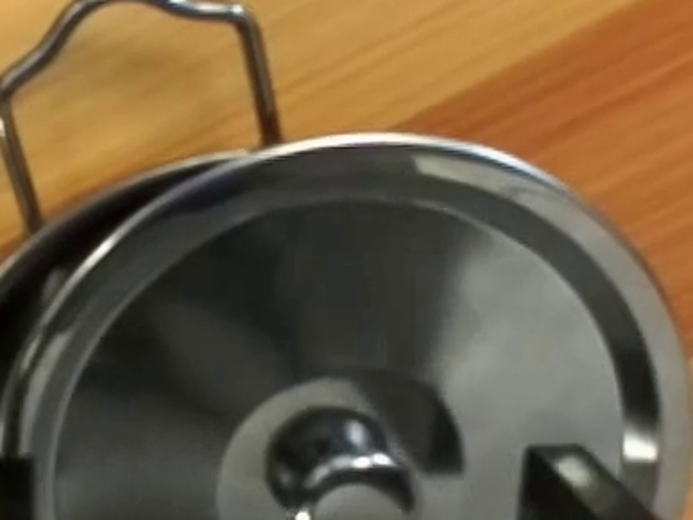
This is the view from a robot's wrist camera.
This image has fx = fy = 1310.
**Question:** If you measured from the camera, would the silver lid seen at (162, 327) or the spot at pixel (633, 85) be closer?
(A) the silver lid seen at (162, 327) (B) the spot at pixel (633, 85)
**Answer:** (A)

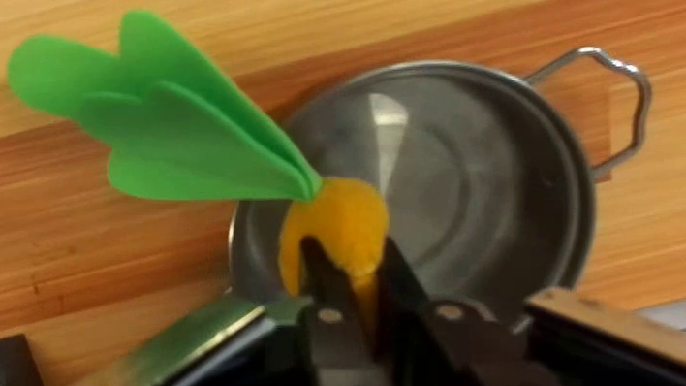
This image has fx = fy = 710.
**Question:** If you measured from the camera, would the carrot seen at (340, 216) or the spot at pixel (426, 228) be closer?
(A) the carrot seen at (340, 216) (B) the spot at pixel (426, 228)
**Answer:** (A)

